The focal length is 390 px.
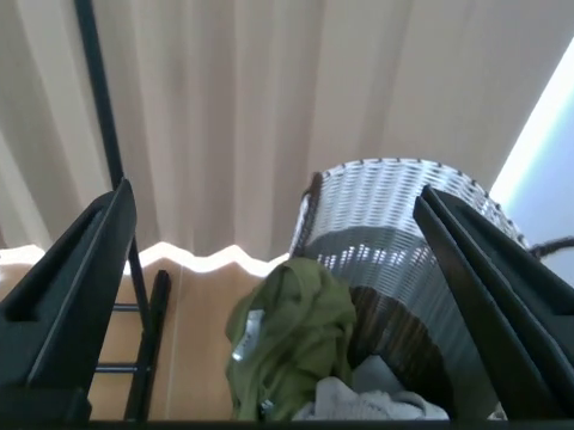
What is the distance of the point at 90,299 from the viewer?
132 millimetres

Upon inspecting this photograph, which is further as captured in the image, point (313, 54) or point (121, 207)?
point (313, 54)

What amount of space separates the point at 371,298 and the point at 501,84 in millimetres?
547

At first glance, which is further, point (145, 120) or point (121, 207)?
point (145, 120)

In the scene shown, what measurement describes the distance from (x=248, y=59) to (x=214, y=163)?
24.0cm

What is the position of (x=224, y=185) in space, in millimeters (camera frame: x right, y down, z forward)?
(-148, -68, 899)

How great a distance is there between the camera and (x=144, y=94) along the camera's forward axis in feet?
2.41

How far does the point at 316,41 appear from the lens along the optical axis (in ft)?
2.38

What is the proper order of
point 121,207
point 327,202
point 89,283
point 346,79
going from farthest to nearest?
point 346,79, point 327,202, point 121,207, point 89,283

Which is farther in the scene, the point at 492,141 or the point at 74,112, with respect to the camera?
the point at 492,141

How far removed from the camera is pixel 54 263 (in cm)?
13.3

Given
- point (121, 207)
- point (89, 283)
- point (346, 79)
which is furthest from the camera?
point (346, 79)

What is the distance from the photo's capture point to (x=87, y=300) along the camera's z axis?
0.13 metres

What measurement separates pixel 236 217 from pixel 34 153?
47.3 cm

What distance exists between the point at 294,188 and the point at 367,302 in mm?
313

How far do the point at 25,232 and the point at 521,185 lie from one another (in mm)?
1222

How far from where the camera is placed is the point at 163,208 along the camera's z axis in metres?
0.91

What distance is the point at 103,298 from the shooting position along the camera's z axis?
14.4 centimetres

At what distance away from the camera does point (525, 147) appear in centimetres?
99.8

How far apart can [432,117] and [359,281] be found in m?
0.41

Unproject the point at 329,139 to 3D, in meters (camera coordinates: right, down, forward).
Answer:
(0.092, -0.167, 0.866)

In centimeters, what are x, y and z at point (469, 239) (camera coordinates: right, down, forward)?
(7.1, 1.0, 15.8)

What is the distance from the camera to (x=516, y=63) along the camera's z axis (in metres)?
0.85
